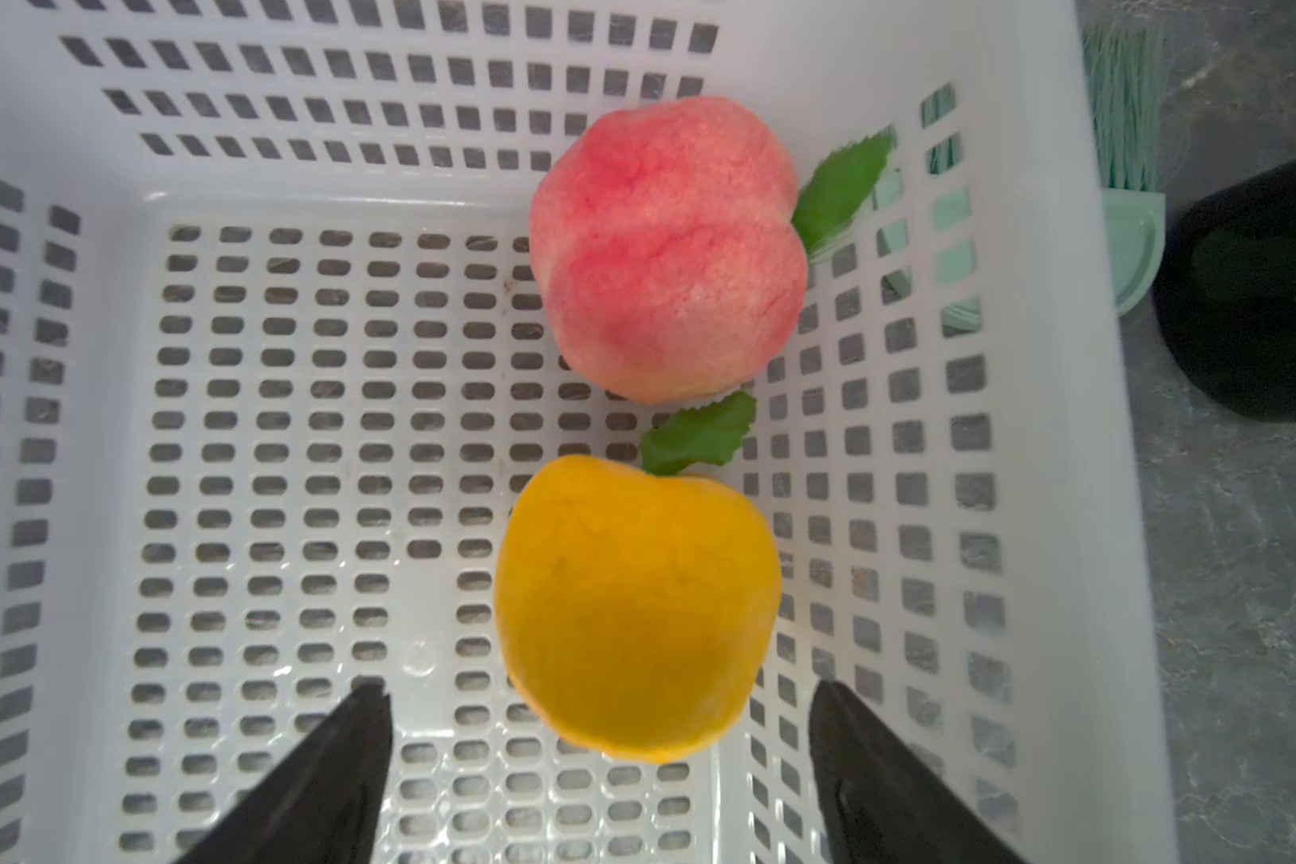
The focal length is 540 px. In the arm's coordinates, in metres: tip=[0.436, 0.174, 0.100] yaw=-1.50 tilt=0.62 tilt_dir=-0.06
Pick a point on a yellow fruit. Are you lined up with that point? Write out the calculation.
Yellow fruit: pixel (636, 613)
Where the gripper would land if lowered vertically: (591, 682)
Gap right in the picture ~ 0.009 m
Gap up in the picture ~ 0.013 m
Picture right, in the arm's axes = (cos(yaw), sin(yaw)) = (cos(-1.50), sin(-1.50)) = (0.071, -0.997)
Picture up, in the arm's axes = (-sin(yaw), cos(yaw)) = (0.997, 0.071)
Move = gap right * picture right + gap up * picture up = 0.009 * (0.071, -0.997) + 0.013 * (0.997, 0.071) = (0.014, -0.008) m
Goal = tip + move = (0.436, 0.174) + (0.014, -0.008) = (0.450, 0.166) m
Length of the move = sqrt(0.014**2 + (-0.008)**2) = 0.016 m
Lined up (within 0.02 m)? 0.016 < 0.02, so yes
